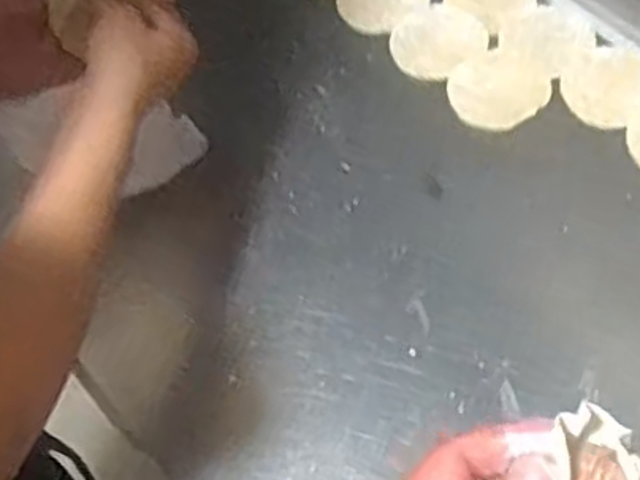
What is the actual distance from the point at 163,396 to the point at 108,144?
12.37 inches

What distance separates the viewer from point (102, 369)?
76.8 cm

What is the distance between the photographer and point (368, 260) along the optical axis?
0.66 metres

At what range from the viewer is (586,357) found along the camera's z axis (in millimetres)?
605

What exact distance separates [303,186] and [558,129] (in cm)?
20.3

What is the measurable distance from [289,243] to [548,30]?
0.29 m

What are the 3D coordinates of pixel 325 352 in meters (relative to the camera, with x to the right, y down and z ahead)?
(0.005, 0.076, 0.630)

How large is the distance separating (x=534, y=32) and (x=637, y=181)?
0.545 ft

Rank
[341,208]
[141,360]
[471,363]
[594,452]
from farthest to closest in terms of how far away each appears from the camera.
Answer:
[141,360] → [341,208] → [471,363] → [594,452]

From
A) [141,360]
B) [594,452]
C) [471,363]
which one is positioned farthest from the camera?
[141,360]

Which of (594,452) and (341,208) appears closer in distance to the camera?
(594,452)

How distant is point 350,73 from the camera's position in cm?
75.9

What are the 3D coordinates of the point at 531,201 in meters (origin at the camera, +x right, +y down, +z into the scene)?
(0.156, -0.028, 0.665)

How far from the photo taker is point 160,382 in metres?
0.80

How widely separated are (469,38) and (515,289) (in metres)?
0.24

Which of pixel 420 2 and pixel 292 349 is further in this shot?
pixel 420 2

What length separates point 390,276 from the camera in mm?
653

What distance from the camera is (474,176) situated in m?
0.68

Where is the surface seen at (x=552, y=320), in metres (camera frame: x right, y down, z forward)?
(0.160, 0.056, 0.622)

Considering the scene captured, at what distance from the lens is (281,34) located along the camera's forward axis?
790 mm

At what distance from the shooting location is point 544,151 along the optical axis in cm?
68.9

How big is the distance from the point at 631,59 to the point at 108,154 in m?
0.43

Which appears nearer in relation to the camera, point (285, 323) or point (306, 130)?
point (285, 323)
